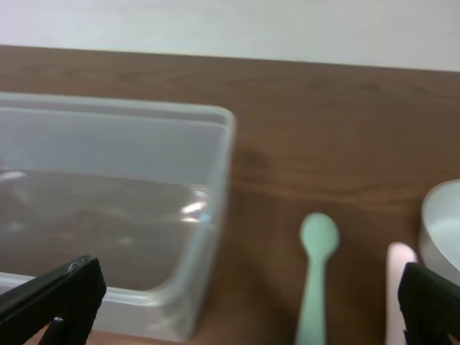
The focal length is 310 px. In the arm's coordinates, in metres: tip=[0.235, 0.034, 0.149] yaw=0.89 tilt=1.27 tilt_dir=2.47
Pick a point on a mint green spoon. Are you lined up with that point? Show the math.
Mint green spoon: pixel (318, 229)
Where the gripper would land if lowered vertically: below the picture
Gap right in the picture ≈ 0.060 m
Gap up in the picture ≈ 0.137 m
Picture right, in the arm's axes = (cos(yaw), sin(yaw)) = (cos(0.89), sin(0.89)) = (0.629, 0.777)
Picture up, in the arm's axes = (-sin(yaw), cos(yaw)) = (-0.777, 0.629)
Move = gap right · picture right + gap up · picture up = 0.060 · (0.629, 0.777) + 0.137 · (-0.777, 0.629) = (-0.069, 0.133) m
Target = tip + move = (0.235, 0.034) + (-0.069, 0.133) = (0.166, 0.167) m
Distance to move = √((-0.069)² + 0.133²) = 0.150 m
Lined up (within 0.02 m)? 0.150 ≥ 0.02, so no
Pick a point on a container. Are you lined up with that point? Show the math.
Container: pixel (81, 175)
Where the gripper would land if lowered vertically: below the picture
Gap right in the picture ≈ -0.203 m
Gap up in the picture ≈ 0.220 m
Picture right, in the arm's axes = (cos(yaw), sin(yaw)) = (cos(0.89), sin(0.89)) = (0.629, 0.777)
Picture up, in the arm's axes = (-sin(yaw), cos(yaw)) = (-0.777, 0.629)
Move = gap right · picture right + gap up · picture up = -0.203 · (0.629, 0.777) + 0.220 · (-0.777, 0.629) = (-0.299, -0.019) m
Target = tip + move = (0.235, 0.034) + (-0.299, -0.019) = (-0.064, 0.015) m
Distance to move = √((-0.299)² + (-0.019)²) = 0.300 m
Lined up (within 0.02 m)? 0.300 ≥ 0.02, so no
